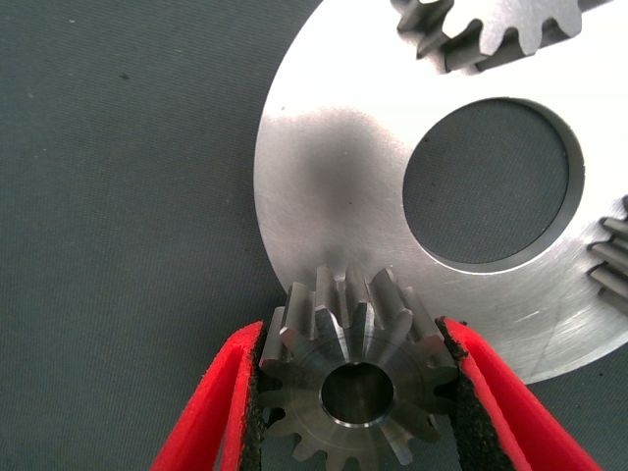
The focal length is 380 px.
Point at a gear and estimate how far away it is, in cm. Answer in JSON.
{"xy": [354, 388], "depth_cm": 8.1}
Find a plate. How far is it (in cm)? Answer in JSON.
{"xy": [334, 177], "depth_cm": 10.3}
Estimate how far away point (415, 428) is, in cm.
8.1
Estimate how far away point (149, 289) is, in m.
0.122
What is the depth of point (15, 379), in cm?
13.4
